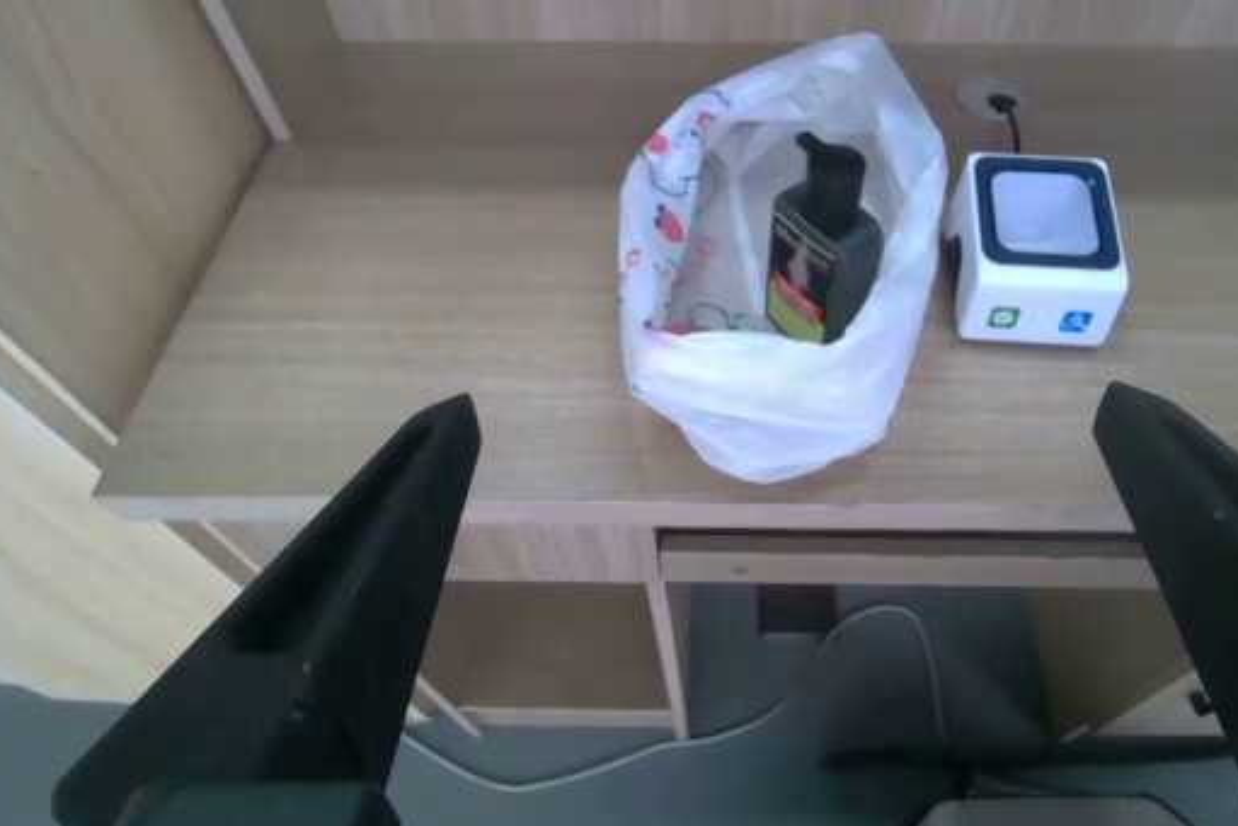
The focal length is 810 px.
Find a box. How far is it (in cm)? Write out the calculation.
Pixel: (1030, 214)
Edges: (1036, 156), (1036, 342)
Apparent size = 342 - 156 = 186 px
True size ≈ 12.5 cm
Depth = focal length * true size / apparent size = 810 * 12.5 / 186 = 54.4 cm
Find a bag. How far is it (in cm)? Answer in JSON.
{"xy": [783, 403], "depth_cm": 42.5}
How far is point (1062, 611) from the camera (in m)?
1.08
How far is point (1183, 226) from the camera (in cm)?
59.5
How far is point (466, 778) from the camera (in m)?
1.06
